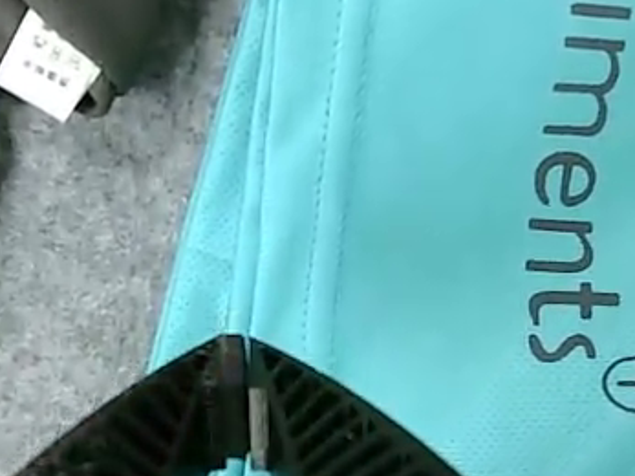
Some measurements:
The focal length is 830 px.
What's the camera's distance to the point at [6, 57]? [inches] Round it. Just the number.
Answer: 5
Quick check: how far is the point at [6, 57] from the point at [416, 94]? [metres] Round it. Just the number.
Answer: 0.08
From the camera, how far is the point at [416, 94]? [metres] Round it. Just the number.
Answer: 0.16
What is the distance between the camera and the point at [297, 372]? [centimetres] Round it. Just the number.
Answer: 12
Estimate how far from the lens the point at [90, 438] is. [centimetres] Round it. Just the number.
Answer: 10
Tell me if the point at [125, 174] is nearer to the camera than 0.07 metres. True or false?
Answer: false
